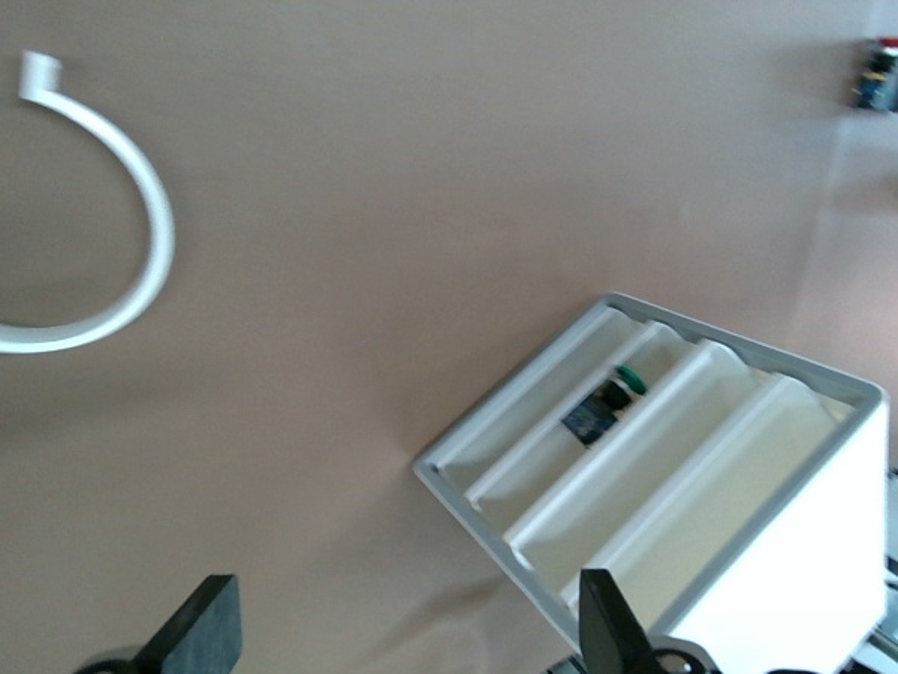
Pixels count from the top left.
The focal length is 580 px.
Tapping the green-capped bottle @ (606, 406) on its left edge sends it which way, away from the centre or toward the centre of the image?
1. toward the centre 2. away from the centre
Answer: 2
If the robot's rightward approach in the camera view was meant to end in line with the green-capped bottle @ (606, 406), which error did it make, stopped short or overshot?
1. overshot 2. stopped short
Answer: 2
